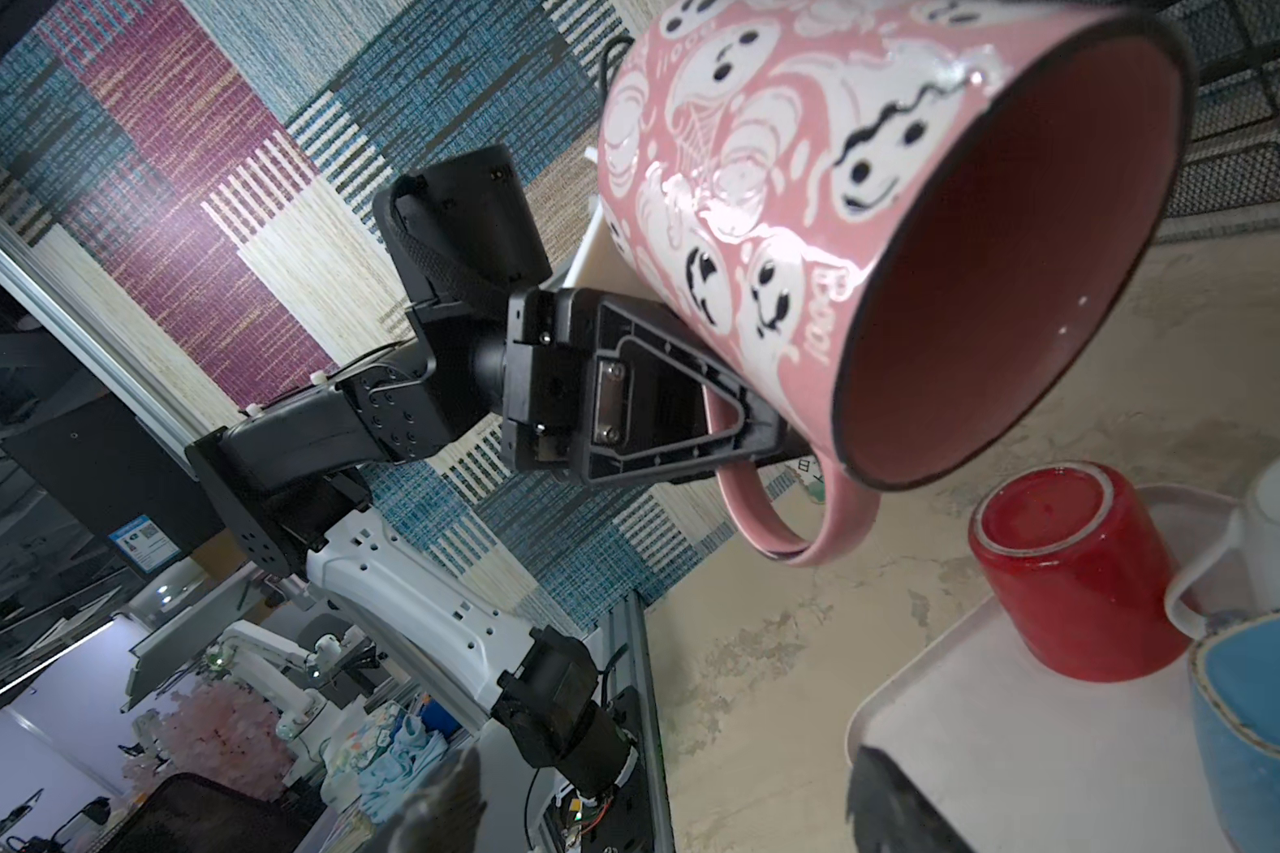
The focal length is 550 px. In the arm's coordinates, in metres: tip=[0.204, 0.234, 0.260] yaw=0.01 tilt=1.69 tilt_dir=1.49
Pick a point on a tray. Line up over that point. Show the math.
Tray: pixel (1057, 768)
Spot straight below the gripper: below the picture
Offset right in the picture ≈ 0.068 m
Offset up in the picture ≈ 0.155 m
Picture right, in the arm's axes = (cos(yaw), sin(yaw)) = (cos(0.01), sin(0.01)) = (1.000, 0.010)
Picture up, in the arm's axes = (-sin(yaw), cos(yaw)) = (-0.010, 1.000)
Move = offset right * picture right + offset up * picture up = 0.068 * (1.000, 0.010) + 0.155 * (-0.010, 1.000) = (0.066, 0.156) m
Target = tip + move = (0.204, 0.234) + (0.066, 0.156) = (0.270, 0.390) m
Length of the move = sqrt(0.066^2 + 0.156^2) = 0.169 m
Lined up before the move (within 0.02 m)? 0.169 >= 0.02, so no
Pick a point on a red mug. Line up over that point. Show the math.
Red mug: pixel (1073, 555)
Spot straight below the gripper: below the picture
Offset right in the picture ≈ 0.133 m
Offset up in the picture ≈ 0.179 m
Picture right, in the arm's axes = (cos(yaw), sin(yaw)) = (cos(0.01), sin(0.01)) = (1.000, 0.010)
Picture up, in the arm's axes = (-sin(yaw), cos(yaw)) = (-0.010, 1.000)
Move = offset right * picture right + offset up * picture up = 0.133 * (1.000, 0.010) + 0.179 * (-0.010, 1.000) = (0.131, 0.180) m
Target = tip + move = (0.204, 0.234) + (0.131, 0.180) = (0.335, 0.414) m
Length of the move = sqrt(0.131^2 + 0.180^2) = 0.223 m
Lined up before the move (within 0.02 m)? 0.223 >= 0.02, so no
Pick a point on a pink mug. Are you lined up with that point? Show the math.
Pink mug: pixel (889, 173)
Spot straight below the gripper: below the picture
Offset right in the picture ≈ 0.084 m
Offset up in the picture ≈ 0.022 m
Picture right, in the arm's axes = (cos(yaw), sin(yaw)) = (cos(0.01), sin(0.01)) = (1.000, 0.010)
Picture up, in the arm's axes = (-sin(yaw), cos(yaw)) = (-0.010, 1.000)
Move = offset right * picture right + offset up * picture up = 0.084 * (1.000, 0.010) + 0.022 * (-0.010, 1.000) = (0.084, 0.023) m
Target = tip + move = (0.204, 0.234) + (0.084, 0.023) = (0.288, 0.257) m
Length of the move = sqrt(0.084^2 + 0.023^2) = 0.087 m
Lined up (within 0.02 m)? 0.087 >= 0.02, so no
